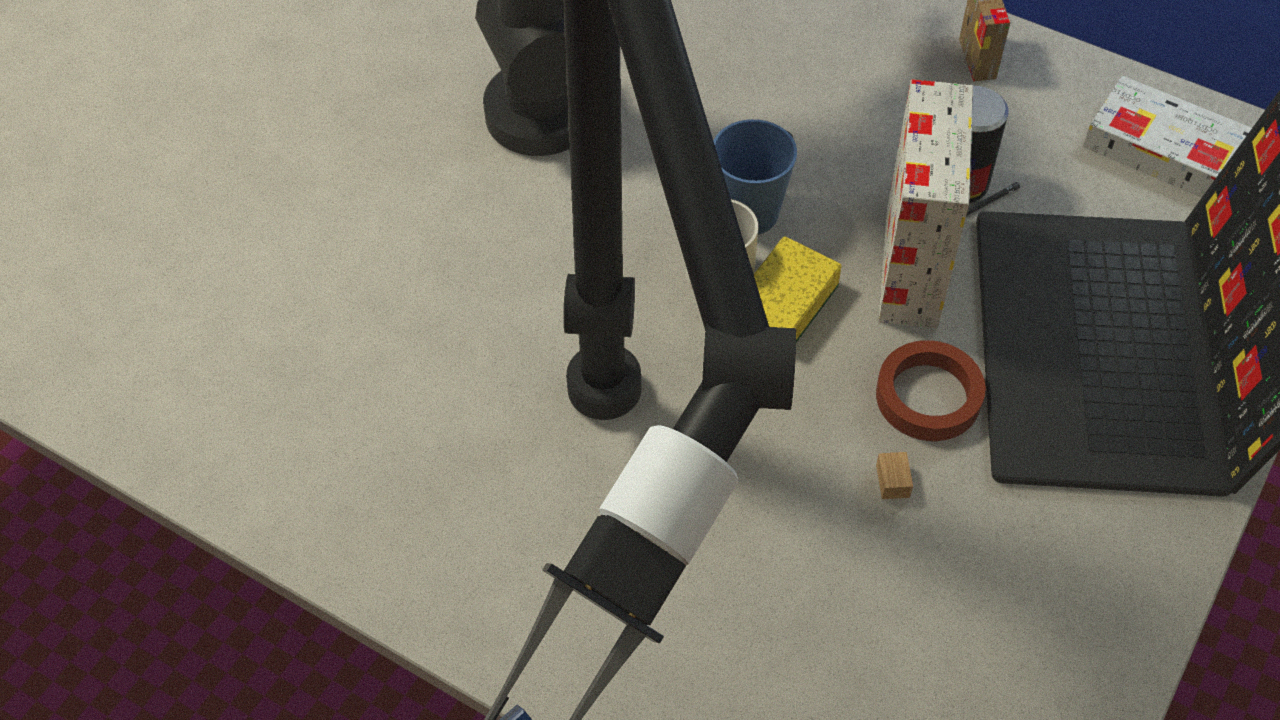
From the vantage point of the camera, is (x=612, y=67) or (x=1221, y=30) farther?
(x=1221, y=30)

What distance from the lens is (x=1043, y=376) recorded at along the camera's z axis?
5.029 feet

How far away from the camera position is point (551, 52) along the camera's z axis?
1612 mm

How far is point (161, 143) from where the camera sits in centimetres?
174.4

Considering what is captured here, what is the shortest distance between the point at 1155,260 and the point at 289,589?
94.5cm

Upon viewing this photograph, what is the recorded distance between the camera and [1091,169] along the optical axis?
1704 millimetres

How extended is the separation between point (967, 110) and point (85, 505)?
1.592 metres

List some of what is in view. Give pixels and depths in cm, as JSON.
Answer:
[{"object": "cup", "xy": [757, 161], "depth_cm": 165.4}]

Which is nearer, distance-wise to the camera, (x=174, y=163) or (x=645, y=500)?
(x=645, y=500)

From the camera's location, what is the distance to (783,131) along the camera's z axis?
160.6 cm

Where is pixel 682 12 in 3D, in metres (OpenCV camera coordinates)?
(0.051, -0.421, 1.855)

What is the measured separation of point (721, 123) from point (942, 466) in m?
0.499

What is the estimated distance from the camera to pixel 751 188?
1.575 m

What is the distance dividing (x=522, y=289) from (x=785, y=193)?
297mm

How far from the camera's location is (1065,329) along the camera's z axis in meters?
1.565

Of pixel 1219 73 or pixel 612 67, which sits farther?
pixel 1219 73

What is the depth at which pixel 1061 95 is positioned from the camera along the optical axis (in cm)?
176.9

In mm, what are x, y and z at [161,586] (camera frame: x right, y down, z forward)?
(-732, 346, 2342)
